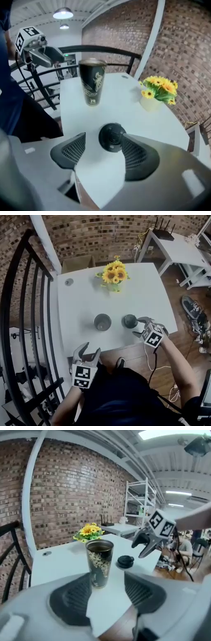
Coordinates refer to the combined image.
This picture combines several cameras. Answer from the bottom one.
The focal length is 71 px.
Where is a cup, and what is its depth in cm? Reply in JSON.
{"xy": [99, 562], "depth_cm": 18.2}
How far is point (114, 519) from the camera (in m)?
1.771
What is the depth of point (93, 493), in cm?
120.7
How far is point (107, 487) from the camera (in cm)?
135.9
